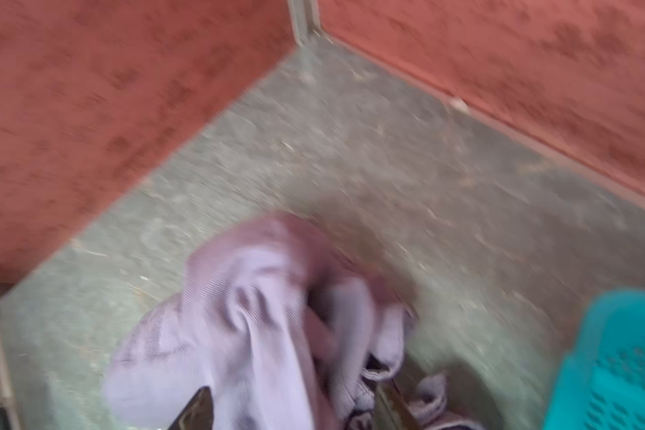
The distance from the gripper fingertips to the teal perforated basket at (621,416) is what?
343 mm.
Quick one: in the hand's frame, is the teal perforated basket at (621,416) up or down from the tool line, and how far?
155 mm down.
